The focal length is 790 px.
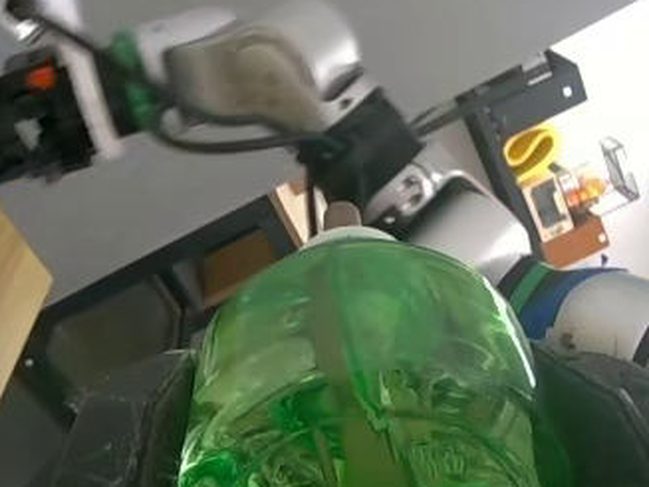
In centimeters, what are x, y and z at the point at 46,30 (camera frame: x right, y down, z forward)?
(-12.9, -9.8, 36.4)

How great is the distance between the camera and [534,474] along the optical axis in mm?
83

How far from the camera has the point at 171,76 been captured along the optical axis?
36.6 centimetres

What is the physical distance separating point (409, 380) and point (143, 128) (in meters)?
0.324

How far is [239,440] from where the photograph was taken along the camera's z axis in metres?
0.083

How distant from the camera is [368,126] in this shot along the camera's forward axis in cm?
39.1

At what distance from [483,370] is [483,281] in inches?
1.00

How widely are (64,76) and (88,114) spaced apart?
0.020 m

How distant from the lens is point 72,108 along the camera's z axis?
1.210 feet

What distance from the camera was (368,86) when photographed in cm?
39.1

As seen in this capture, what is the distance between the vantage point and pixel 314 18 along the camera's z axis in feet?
1.190

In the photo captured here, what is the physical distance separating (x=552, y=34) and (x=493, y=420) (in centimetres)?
79.0

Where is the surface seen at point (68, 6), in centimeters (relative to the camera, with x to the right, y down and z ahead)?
(-12.2, -11.2, 37.6)

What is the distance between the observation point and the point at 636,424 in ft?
0.237

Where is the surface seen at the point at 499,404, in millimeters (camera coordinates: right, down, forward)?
(18, 17, 81)

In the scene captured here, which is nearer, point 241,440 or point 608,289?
point 241,440

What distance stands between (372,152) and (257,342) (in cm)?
30.8

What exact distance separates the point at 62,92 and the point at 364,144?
146 mm

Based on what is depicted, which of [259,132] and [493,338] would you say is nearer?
[493,338]

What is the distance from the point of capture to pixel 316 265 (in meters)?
0.103

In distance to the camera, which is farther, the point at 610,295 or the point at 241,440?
the point at 610,295
